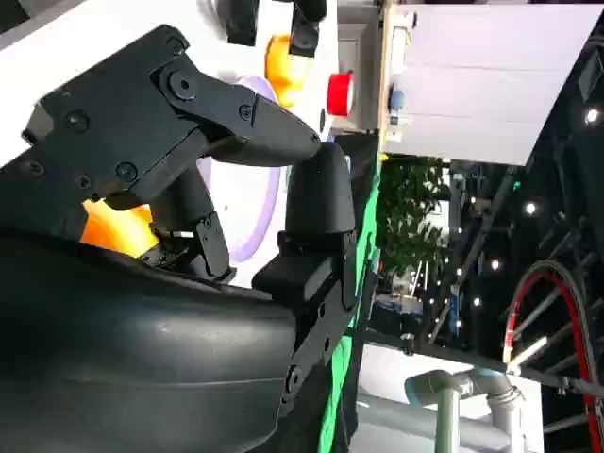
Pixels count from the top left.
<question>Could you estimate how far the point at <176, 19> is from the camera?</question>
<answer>About 0.276 m</answer>
